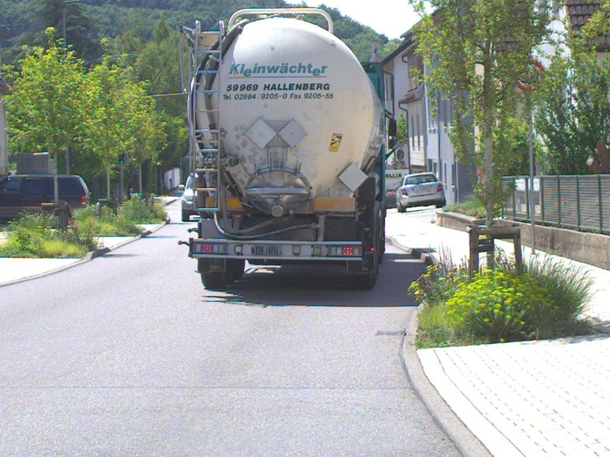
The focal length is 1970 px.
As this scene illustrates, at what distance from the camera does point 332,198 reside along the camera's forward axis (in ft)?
85.8

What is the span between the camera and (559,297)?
62.0 ft

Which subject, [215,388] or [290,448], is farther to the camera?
[215,388]

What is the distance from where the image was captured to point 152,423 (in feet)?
43.0

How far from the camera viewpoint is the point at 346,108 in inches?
1013

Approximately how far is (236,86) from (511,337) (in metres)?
8.21

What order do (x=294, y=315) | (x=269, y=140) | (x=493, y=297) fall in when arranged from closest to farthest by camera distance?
1. (x=493, y=297)
2. (x=294, y=315)
3. (x=269, y=140)

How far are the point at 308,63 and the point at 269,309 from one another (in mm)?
3440

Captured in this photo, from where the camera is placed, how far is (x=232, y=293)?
88.9ft

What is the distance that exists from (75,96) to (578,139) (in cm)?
1084

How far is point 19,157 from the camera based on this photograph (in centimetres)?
7991

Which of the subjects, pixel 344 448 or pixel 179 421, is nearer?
pixel 344 448

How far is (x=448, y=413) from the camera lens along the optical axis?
13.6 m

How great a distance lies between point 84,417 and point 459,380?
3467 mm

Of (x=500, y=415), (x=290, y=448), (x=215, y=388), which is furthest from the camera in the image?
(x=215, y=388)

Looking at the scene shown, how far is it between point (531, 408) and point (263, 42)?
13277 millimetres

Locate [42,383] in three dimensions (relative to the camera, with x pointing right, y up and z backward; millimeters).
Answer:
(-2111, -1241, -15797)

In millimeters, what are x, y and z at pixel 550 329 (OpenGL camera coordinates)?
(2310, -948, -18537)

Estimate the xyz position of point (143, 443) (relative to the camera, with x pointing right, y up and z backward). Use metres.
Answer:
(-0.99, -1.31, -12.02)

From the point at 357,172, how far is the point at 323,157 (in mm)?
713

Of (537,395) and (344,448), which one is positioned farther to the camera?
(537,395)

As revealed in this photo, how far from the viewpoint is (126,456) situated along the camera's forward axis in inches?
450

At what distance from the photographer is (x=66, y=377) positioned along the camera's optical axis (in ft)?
53.3
